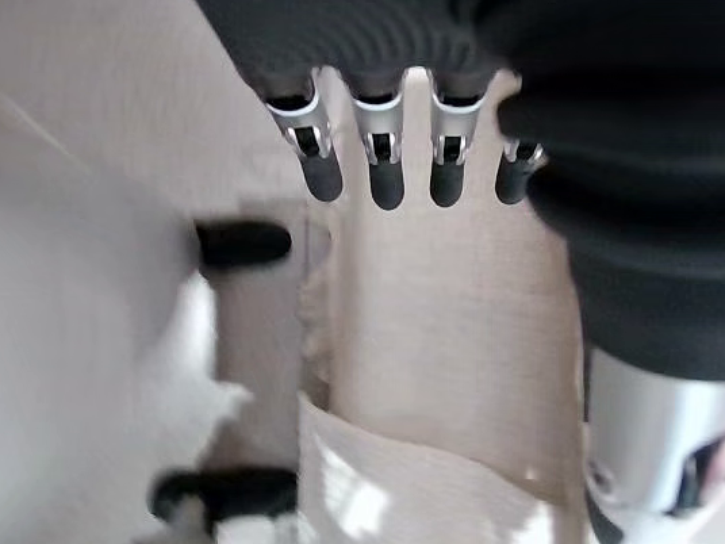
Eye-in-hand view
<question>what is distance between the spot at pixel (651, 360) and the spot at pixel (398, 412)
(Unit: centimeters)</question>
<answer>The distance is about 32.2 centimeters.</answer>
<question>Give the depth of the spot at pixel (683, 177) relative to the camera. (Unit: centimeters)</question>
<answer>Estimated at 8.3 centimeters.</answer>
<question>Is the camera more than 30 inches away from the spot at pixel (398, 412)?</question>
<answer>No</answer>
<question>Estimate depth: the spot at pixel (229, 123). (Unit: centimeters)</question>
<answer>The spot at pixel (229, 123) sits about 63.2 centimeters away.</answer>
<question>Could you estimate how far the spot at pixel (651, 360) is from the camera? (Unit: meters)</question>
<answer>About 0.119 meters.</answer>
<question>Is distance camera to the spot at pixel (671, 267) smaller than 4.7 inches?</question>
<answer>Yes</answer>
